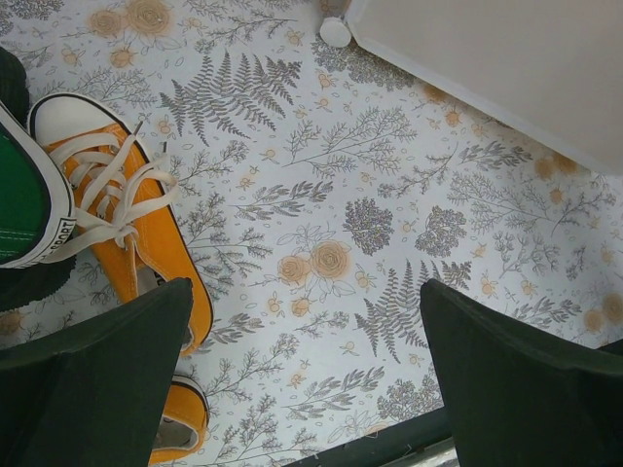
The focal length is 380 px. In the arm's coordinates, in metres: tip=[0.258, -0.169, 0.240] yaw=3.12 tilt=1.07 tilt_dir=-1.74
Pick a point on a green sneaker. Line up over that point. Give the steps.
Green sneaker: pixel (37, 219)
Going straight down, the gripper lands at: (246, 298)
Gap right in the picture ≈ -0.124 m
Gap up in the picture ≈ 0.035 m
Picture right, in the arm's axes = (cos(yaw), sin(yaw)) = (cos(3.12), sin(3.12)) = (-1.000, 0.022)
Picture up, in the arm's axes = (-sin(yaw), cos(yaw)) = (-0.022, -1.000)
Move = gap right × picture right + gap up × picture up = -0.124 × (-1.000, 0.022) + 0.035 × (-0.022, -1.000) = (0.123, -0.038) m
New position = tip + move = (0.258, -0.169) + (0.123, -0.038) = (0.381, -0.207) m
Length of the move = √(0.123² + (-0.038)²) = 0.129 m
Already lined up (within 0.02 m)? 0.129 ≥ 0.02, so no
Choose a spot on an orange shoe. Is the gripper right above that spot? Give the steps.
Orange shoe: pixel (127, 219)
Going straight down, the gripper lands at: (246, 298)
Gap right in the picture ≈ -0.098 m
Gap up in the picture ≈ 0.057 m
Picture right, in the arm's axes = (cos(yaw), sin(yaw)) = (cos(3.12), sin(3.12)) = (-1.000, 0.022)
Picture up, in the arm's axes = (-sin(yaw), cos(yaw)) = (-0.022, -1.000)
Move = gap right × picture right + gap up × picture up = -0.098 × (-1.000, 0.022) + 0.057 × (-0.022, -1.000) = (0.097, -0.059) m
New position = tip + move = (0.258, -0.169) + (0.097, -0.059) = (0.355, -0.228) m
Length of the move = √(0.097² + (-0.059)²) = 0.114 m
Lined up (within 0.02 m)? 0.114 ≥ 0.02, so no
